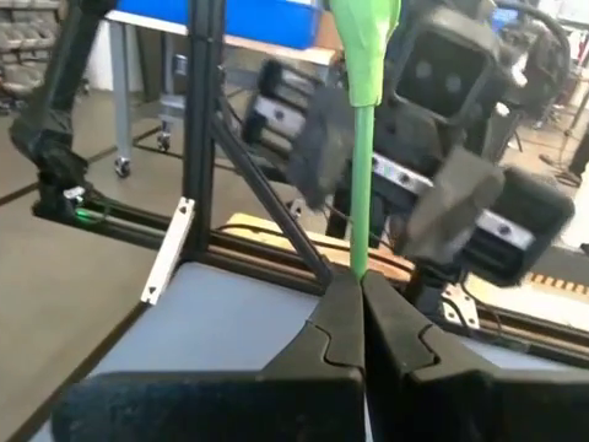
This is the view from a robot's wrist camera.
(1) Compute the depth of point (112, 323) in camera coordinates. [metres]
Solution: Close to 0.52 m.
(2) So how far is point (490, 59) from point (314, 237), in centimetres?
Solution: 55 cm
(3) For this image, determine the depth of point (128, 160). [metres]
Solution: Around 2.76 m.
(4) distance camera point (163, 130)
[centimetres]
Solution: Roughly 322 cm from the viewpoint.
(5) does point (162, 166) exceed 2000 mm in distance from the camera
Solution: Yes.
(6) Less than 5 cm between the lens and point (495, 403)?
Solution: Yes.
